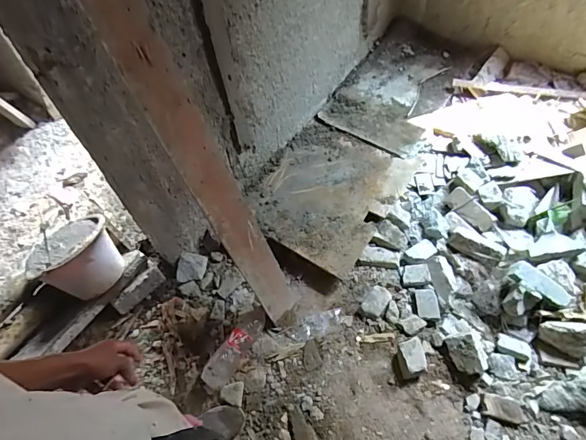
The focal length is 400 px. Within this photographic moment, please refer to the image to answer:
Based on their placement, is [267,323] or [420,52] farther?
[420,52]

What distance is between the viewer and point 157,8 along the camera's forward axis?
1035 millimetres

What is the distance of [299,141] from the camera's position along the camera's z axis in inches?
78.49

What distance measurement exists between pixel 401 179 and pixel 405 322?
67.3 centimetres

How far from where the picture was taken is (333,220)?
1.70m

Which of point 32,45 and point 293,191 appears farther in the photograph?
point 293,191

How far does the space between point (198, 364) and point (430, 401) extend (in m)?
0.81

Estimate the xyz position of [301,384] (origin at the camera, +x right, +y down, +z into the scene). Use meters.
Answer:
(0.029, 0.569, 1.393)

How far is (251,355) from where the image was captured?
4.718ft

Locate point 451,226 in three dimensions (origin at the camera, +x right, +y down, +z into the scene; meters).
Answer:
(0.684, 0.027, 1.743)

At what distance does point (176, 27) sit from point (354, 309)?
112.3 cm

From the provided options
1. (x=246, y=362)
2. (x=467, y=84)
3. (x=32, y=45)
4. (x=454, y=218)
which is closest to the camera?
(x=32, y=45)

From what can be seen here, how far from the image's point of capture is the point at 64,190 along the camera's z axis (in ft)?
6.38

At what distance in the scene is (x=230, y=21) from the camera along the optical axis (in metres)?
1.28

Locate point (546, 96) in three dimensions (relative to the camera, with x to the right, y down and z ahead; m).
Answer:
(1.292, -0.628, 2.057)

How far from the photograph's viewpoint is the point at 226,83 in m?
1.37

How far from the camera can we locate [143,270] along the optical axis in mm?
1552

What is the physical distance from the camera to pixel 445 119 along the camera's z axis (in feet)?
6.84

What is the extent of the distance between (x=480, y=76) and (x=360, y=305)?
1.49 m

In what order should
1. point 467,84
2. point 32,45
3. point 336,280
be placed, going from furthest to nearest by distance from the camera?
point 467,84
point 336,280
point 32,45

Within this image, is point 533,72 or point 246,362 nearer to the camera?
point 246,362

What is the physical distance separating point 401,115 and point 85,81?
1567 millimetres

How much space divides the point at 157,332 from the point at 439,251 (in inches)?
46.10
